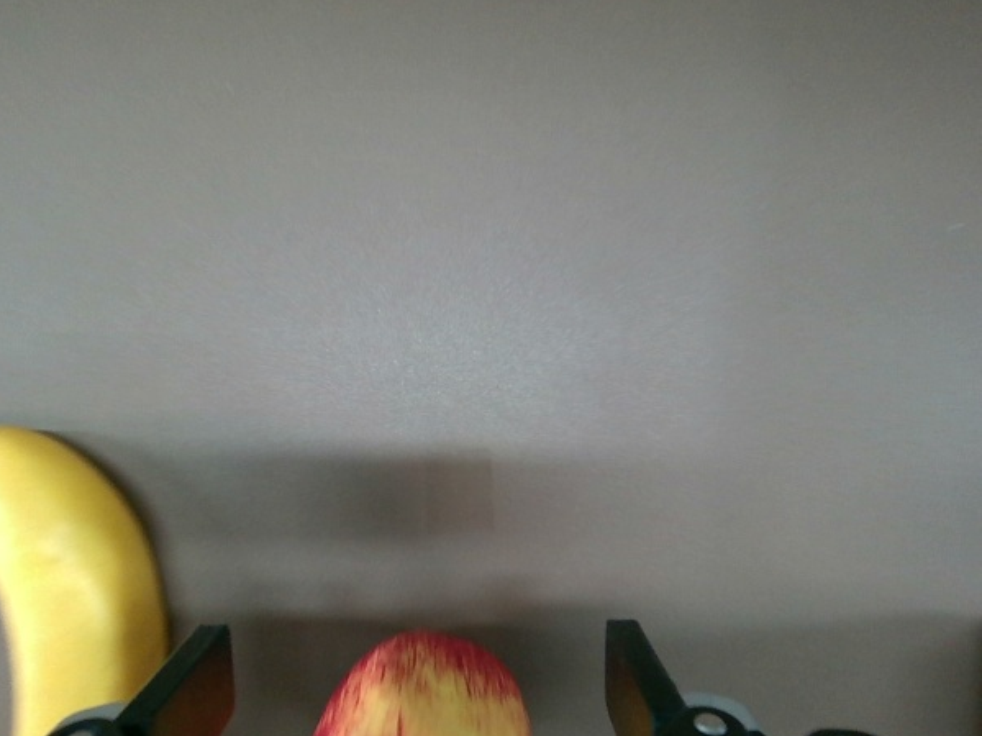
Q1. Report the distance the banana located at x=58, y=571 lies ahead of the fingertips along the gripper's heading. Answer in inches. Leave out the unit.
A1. 1.0

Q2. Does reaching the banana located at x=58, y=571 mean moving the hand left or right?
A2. left

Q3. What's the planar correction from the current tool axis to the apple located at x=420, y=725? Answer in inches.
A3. 0.1 to the left and 1.2 down

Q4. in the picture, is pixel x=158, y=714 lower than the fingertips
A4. yes

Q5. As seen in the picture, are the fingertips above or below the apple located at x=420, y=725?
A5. above

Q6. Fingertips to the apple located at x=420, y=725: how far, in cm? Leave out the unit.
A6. 3.0

